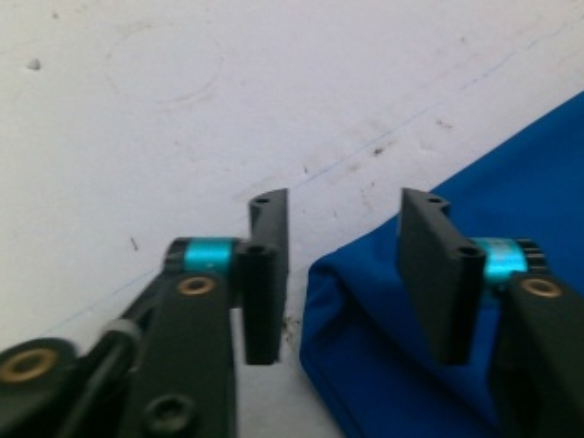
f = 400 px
(1) distance from camera to point [440, 360]?
Solution: About 3.2in
(2) depth from camera for point [365, 300]
Solution: About 4.2in
(3) Which is farther from the spot the photo was taken from, point [331, 384] or point [218, 108]?
Solution: Point [218, 108]
(4) How far back from the lens is point [373, 92]?
Solution: About 6.7in
(5) What's the difference between how far point [542, 92] is and how far point [223, 391] is from the camera?
Solution: About 4.7in
